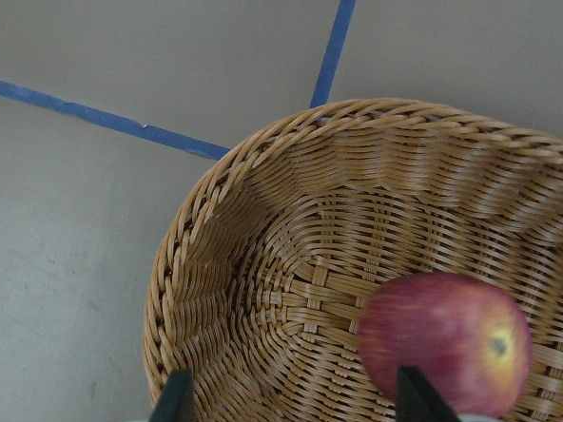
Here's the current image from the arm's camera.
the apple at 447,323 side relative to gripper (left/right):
Right.
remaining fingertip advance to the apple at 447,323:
5.8 cm.
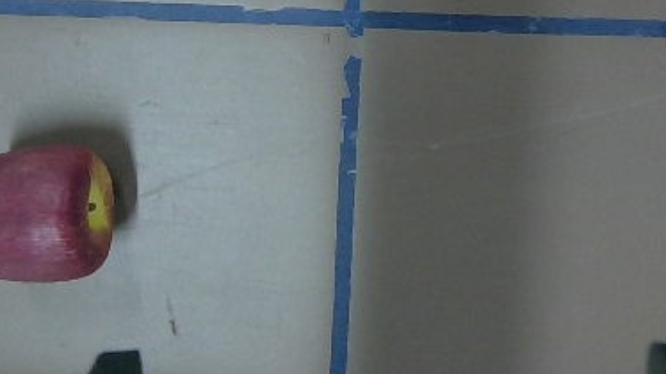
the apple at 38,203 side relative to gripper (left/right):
Left.
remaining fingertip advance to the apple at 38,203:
27.0 cm.
